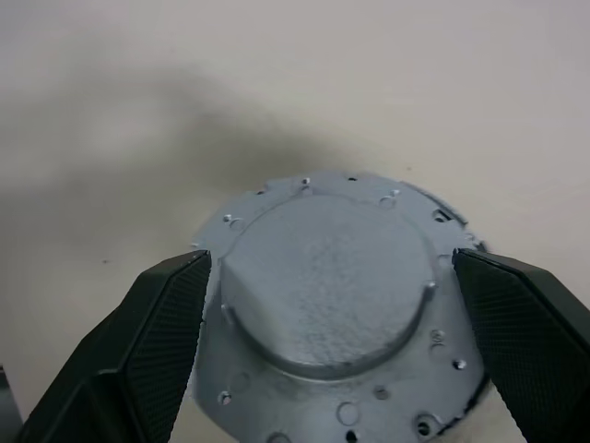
* **pixel (171, 279) distance to camera:** 75 millimeters
* **pixel (335, 336) distance to camera:** 88 millimeters
* **pixel (400, 198) distance to camera:** 117 millimeters
* **pixel (518, 272) distance to camera:** 73 millimeters
* **pixel (159, 430) distance to camera:** 66 millimeters
* **pixel (339, 307) distance to camera:** 93 millimeters
* **measured distance pixel (335, 336) to pixel (171, 279):** 41 millimeters
